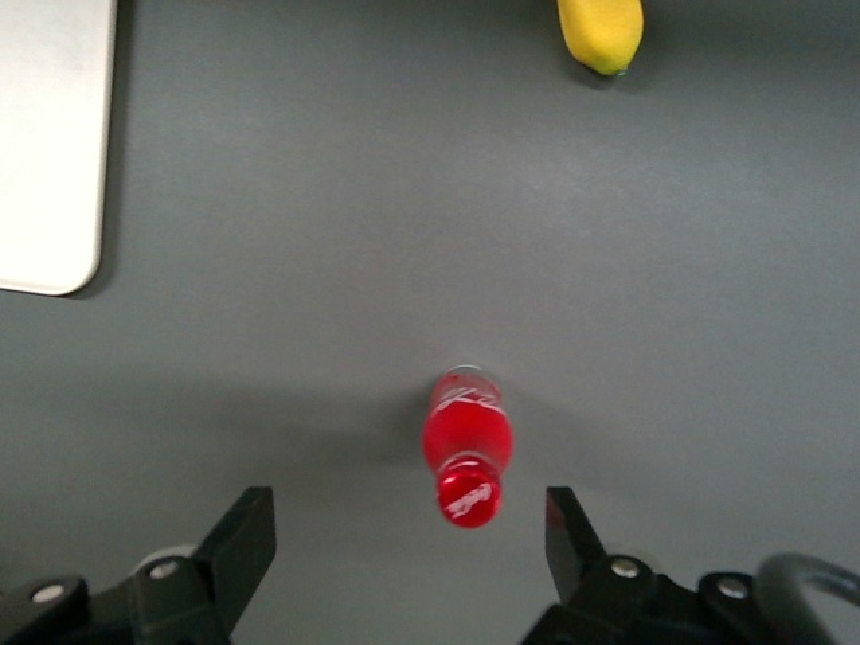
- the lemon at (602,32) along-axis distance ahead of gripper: 0.212 m
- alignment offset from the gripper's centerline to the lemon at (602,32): 0.118 m to the right, 0.219 m up
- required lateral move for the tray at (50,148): left
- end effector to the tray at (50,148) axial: 0.259 m
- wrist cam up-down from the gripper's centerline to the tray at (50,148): 0.156 m up
